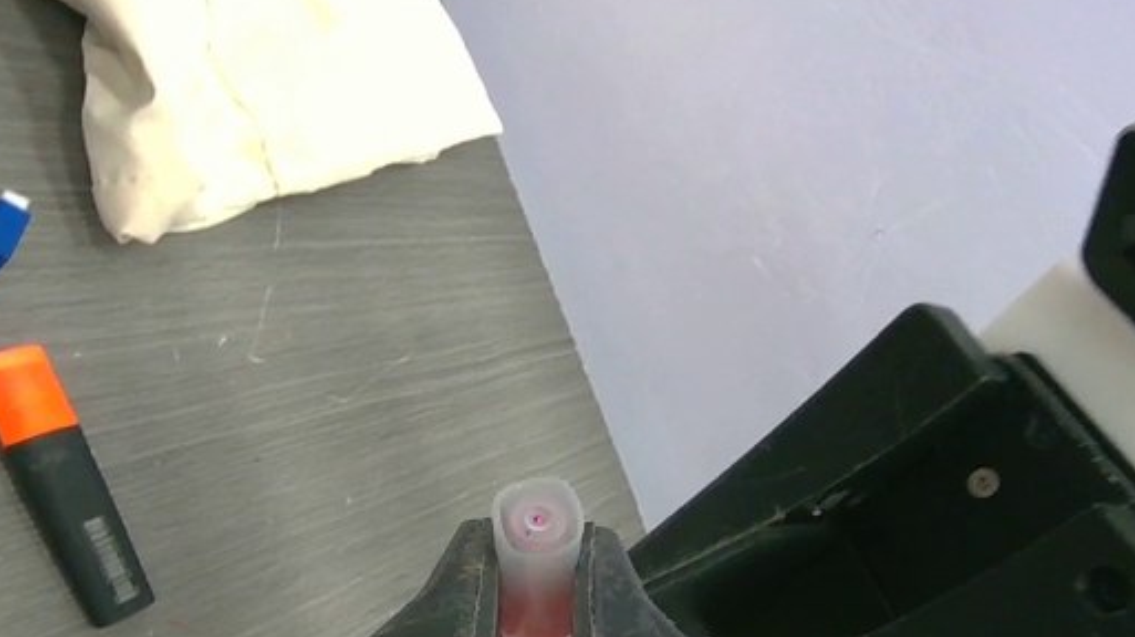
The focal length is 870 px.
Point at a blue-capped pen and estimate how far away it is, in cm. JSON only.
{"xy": [7, 217], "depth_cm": 32.5}
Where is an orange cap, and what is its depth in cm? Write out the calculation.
Position in the image: (18, 388)
Edges: (4, 351), (39, 434)
Size in pixels = √((39 - 4)² + (434 - 351)²) = 90 px
Real size ≈ 3.2 cm
Depth = focal length × real size / size in pixels = 870 × 3.2 / 90 = 30.9 cm
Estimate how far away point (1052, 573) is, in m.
0.144
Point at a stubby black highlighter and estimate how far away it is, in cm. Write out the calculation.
Position in the image: (47, 456)
Edges: (1, 352), (120, 621)
Size in pixels = √((120 - 1)² + (621 - 352)²) = 294 px
Real size ≈ 10.5 cm
Depth = focal length × real size / size in pixels = 870 × 10.5 / 294 = 31.1 cm
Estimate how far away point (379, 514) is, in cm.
44.3
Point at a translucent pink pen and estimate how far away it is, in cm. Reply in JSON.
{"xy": [538, 516], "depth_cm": 12.0}
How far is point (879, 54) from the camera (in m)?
0.548
